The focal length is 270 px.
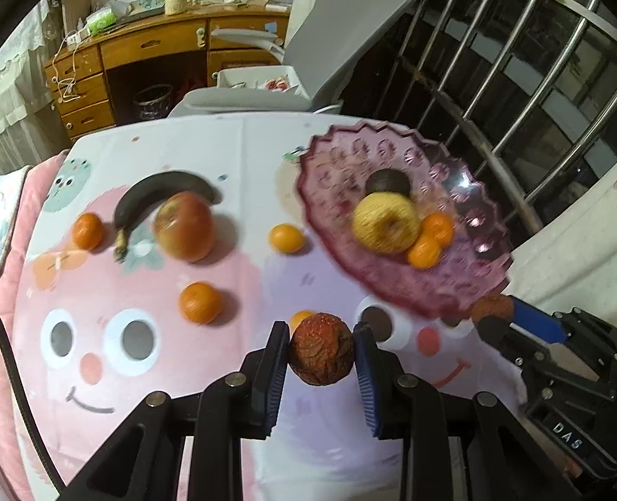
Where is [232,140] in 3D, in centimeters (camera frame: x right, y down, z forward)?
(-11.3, -16.5, 36.6)

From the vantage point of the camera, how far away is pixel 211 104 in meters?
0.38

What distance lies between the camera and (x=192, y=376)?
8.20 inches

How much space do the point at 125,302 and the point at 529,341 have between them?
0.34 meters

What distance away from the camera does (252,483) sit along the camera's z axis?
6.55 inches

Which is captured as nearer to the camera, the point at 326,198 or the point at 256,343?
the point at 256,343

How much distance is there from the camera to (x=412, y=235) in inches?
10.13

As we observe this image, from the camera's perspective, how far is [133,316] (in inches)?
8.79

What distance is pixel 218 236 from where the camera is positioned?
0.932 ft

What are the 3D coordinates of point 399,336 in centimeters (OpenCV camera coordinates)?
(9.6, 9.0, 26.0)

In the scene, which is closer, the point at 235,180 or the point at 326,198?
the point at 326,198

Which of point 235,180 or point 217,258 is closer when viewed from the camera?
point 217,258

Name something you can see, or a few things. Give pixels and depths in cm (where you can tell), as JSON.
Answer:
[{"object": "table", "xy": [138, 384], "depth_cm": 19.2}, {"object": "wooden desk", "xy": [154, 56]}, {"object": "grey office chair", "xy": [319, 64], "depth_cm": 52.8}, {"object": "red apple", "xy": [184, 226], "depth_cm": 22.5}, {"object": "wrinkled brown fruit", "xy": [323, 349], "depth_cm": 10.5}, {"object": "metal railing", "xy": [553, 72]}]

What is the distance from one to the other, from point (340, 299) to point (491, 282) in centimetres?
17.0

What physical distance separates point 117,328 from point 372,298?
0.27m

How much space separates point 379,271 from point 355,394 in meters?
0.13

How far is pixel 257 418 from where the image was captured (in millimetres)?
65

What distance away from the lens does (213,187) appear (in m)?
0.32
